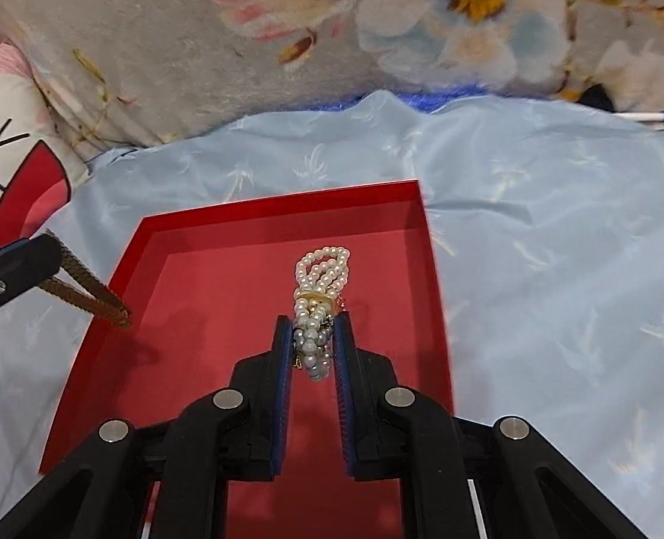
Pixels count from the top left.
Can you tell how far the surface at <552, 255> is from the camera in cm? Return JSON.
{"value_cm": 24.3}
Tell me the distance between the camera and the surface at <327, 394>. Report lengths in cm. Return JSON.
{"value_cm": 22.3}
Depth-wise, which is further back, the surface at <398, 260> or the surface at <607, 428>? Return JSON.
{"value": "surface at <398, 260>"}
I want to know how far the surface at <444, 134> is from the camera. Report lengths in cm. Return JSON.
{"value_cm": 30.7}
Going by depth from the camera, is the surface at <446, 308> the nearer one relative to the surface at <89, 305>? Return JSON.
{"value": false}
